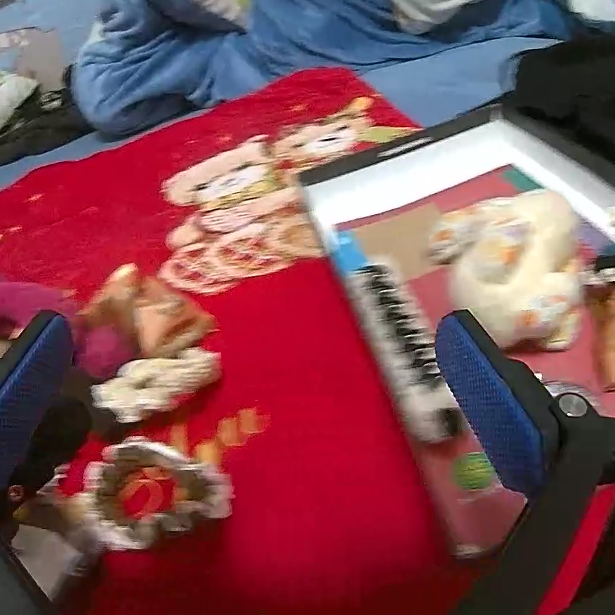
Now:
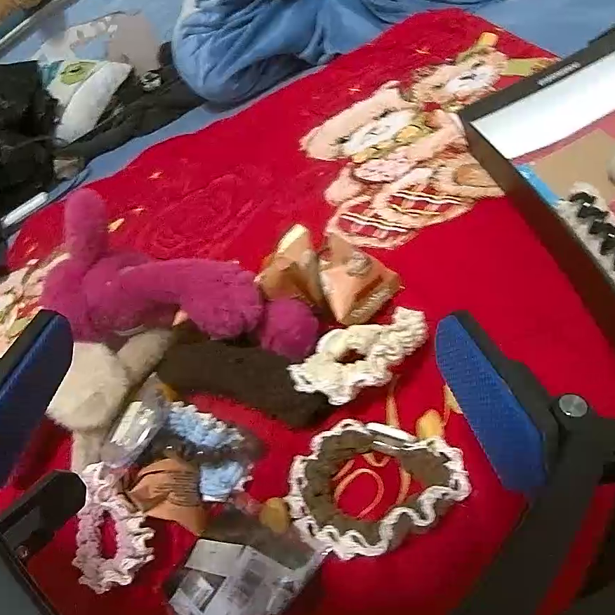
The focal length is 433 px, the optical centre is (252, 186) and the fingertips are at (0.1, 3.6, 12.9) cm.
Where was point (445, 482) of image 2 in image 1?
[204, 500]
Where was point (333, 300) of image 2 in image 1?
[143, 334]
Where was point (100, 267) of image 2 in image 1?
out of view
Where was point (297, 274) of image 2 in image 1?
[112, 308]
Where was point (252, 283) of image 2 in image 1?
[76, 311]
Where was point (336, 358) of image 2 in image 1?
[135, 383]
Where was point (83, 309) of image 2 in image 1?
out of view
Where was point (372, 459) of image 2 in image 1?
[150, 472]
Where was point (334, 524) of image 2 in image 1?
[116, 520]
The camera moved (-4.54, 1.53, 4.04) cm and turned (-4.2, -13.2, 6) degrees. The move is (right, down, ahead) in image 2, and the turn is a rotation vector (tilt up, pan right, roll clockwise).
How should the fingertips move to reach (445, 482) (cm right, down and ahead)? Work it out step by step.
In image 1: (204, 500)
Lens distortion: too large to triangulate
Estimated depth ≈ 12.8 cm
Right of the camera ≈ 7.6 cm
Down from the camera ≈ 11.6 cm
Offset = (right, down, depth) - fingertips = (7.6, 11.6, 12.8) - (0.1, 3.6, 12.9) = (7.5, 8.0, -0.1) cm
Between the fingers? no
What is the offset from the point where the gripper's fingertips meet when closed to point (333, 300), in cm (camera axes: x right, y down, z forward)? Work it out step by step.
In image 1: (143, 334)
Lens distortion: too large to triangulate
Estimated depth ≈ 24.1 cm
Right of the camera ≈ 4.7 cm
Down from the camera ≈ 6.5 cm
Offset = (right, down, depth) - fingertips = (4.7, 6.5, 24.1) - (0.1, 3.6, 12.9) = (4.6, 2.9, 11.2) cm
Between the fingers? no
